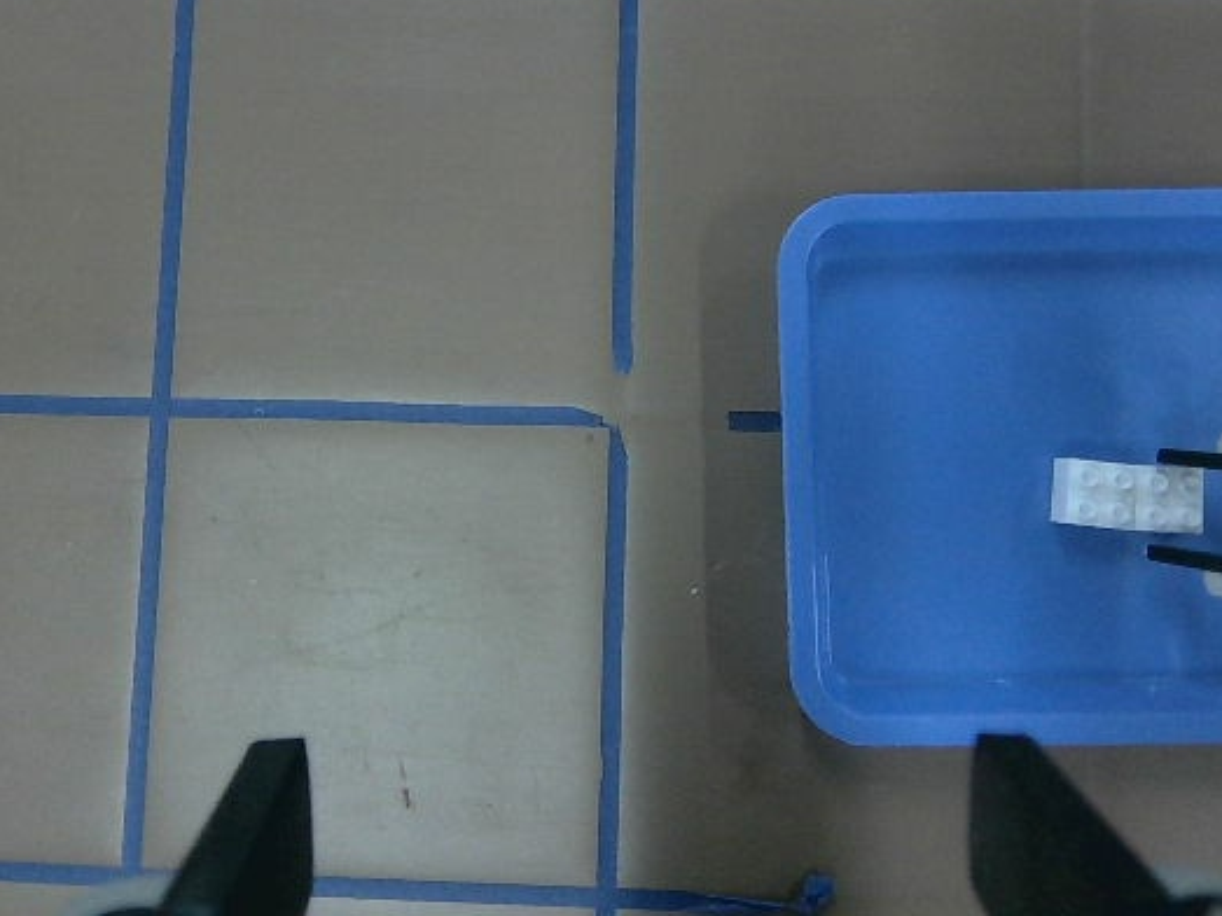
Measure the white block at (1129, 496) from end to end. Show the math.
Real size ≈ 7.0 cm
Opposite edges: (1053, 490), (1202, 502)
Apparent size = √((1202 - 1053)² + (502 - 490)²) = 149 px
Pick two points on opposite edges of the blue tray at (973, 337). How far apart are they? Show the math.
Real size ≈ 26.0 cm
Opposite edges: (1041, 194), (1045, 738)
Apparent size = √((1045 - 1041)² + (738 - 194)²) = 544 px
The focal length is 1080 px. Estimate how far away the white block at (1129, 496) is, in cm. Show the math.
Depth = focal length · real size / apparent size = 1080 · 7.0 / 149 = 50.7 cm
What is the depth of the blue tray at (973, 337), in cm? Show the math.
Depth = focal length · real size / apparent size = 1080 · 26.0 / 544 = 51.6 cm
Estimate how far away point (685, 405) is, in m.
0.560
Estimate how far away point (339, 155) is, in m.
0.580
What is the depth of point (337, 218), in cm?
57.7
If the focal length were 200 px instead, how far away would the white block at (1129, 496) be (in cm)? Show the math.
Depth = focal length · real size / apparent size = 200 · 7.0 / 149 = 9.4 cm
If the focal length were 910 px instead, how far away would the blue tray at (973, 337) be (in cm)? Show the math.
Depth = focal length · real size / apparent size = 910 · 26.0 / 544 = 43.5 cm
